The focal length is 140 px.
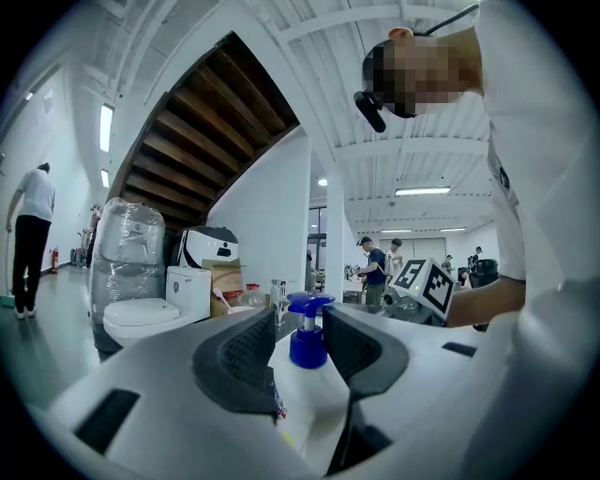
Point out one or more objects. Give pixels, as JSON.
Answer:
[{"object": "bottle", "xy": [309, 376]}]

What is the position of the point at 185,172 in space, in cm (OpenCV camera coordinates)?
(-145.6, -84.5, 140.7)

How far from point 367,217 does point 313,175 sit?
8.571ft

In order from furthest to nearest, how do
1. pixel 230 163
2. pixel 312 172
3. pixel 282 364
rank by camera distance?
pixel 312 172, pixel 230 163, pixel 282 364

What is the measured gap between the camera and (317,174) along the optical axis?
122.84 inches

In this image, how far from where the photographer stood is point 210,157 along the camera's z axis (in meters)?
1.403

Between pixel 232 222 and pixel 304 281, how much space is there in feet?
3.911

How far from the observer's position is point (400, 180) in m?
2.518

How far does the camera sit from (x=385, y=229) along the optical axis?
14.916 feet

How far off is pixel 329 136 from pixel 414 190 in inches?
74.36

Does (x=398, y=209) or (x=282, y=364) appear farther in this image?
(x=398, y=209)

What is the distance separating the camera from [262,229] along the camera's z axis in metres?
1.509

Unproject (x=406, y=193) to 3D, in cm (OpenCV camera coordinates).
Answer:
(203.6, -88.3, 227.7)

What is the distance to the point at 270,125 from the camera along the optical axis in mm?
1435

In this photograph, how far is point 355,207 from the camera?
3960 mm

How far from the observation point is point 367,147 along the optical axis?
177.2 centimetres

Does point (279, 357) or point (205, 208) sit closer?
point (279, 357)

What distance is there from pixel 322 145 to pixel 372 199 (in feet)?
7.889
